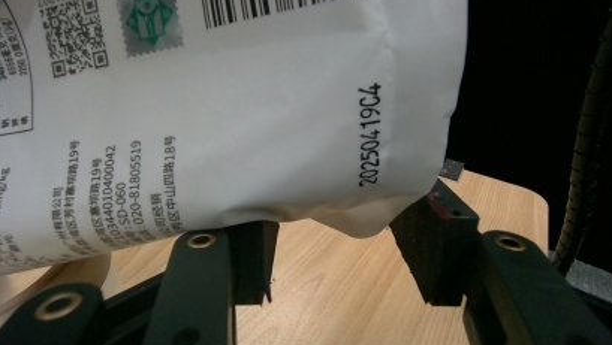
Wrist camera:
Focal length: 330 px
Which is nearer to the camera, would you say: the spot at (x=524, y=296) or the spot at (x=422, y=324)?
Answer: the spot at (x=524, y=296)
From this vantage point, how far off is the spot at (x=341, y=303)? Round it.
Answer: about 0.21 m
The spot at (x=421, y=229) or the spot at (x=322, y=309), which one's closer?
Answer: the spot at (x=421, y=229)
How do the spot at (x=460, y=239) and the spot at (x=377, y=236) compare, which is closer to the camera?
Answer: the spot at (x=460, y=239)
Let me check the distance from the spot at (x=421, y=229) to the spot at (x=341, y=303). Round it.
Answer: about 0.14 m
